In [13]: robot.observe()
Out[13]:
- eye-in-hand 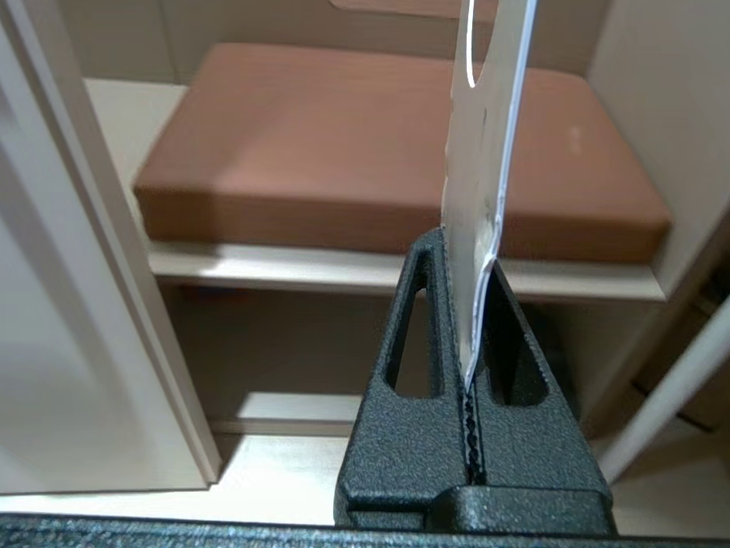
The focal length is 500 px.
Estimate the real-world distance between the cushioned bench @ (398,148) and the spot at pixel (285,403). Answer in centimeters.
50.9 cm
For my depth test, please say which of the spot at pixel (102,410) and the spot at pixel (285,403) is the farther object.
The spot at pixel (285,403)
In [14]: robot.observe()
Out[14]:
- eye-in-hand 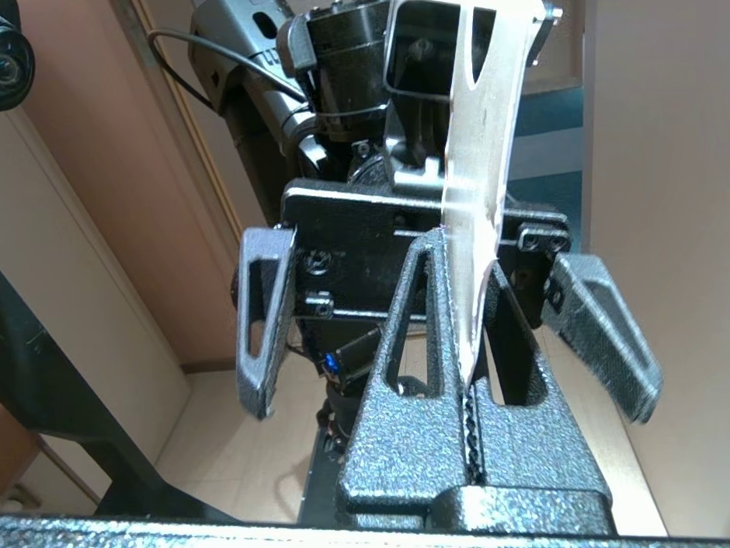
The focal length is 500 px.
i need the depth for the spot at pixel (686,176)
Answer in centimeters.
61.3 cm
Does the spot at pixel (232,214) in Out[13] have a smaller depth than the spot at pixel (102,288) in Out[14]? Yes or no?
Yes
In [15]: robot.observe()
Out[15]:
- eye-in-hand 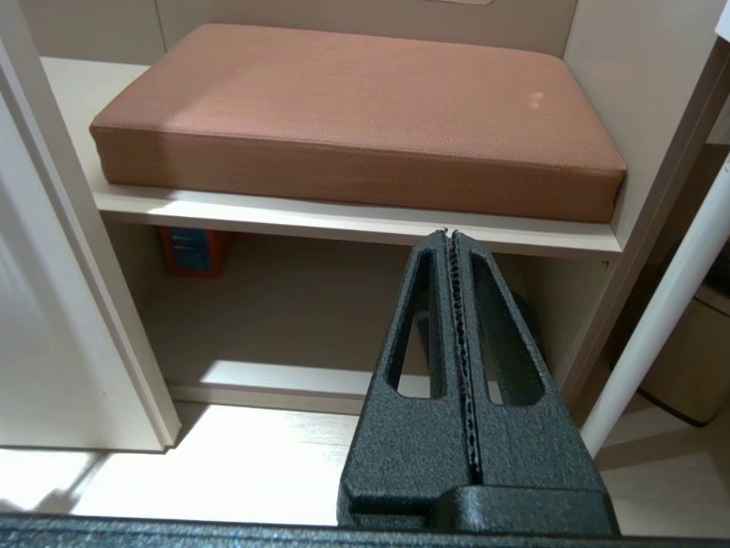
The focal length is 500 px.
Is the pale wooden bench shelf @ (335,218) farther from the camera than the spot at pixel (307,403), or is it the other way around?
The spot at pixel (307,403)
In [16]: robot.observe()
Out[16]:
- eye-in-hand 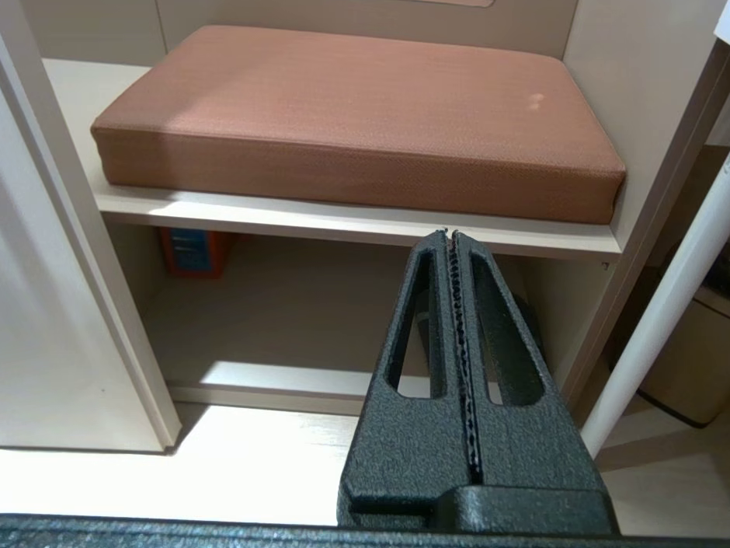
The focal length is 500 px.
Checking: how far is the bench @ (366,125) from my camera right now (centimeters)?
66.5 cm
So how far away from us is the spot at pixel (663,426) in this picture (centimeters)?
90.5 cm
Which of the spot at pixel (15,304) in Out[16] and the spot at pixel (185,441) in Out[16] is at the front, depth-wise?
The spot at pixel (15,304) in Out[16]
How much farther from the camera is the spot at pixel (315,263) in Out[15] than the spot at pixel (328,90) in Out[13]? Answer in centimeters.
33.1 cm
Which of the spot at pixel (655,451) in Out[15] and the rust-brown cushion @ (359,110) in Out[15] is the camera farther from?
The spot at pixel (655,451) in Out[15]
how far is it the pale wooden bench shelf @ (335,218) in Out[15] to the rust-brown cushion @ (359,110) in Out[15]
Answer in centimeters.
15.7 cm
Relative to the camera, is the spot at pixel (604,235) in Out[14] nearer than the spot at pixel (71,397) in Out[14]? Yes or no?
No
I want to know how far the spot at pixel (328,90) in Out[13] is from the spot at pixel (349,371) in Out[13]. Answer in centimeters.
51.4 cm
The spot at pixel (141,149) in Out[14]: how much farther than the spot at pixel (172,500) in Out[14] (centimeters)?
105.8 cm
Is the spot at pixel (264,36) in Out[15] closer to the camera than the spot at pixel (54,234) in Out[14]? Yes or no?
Yes
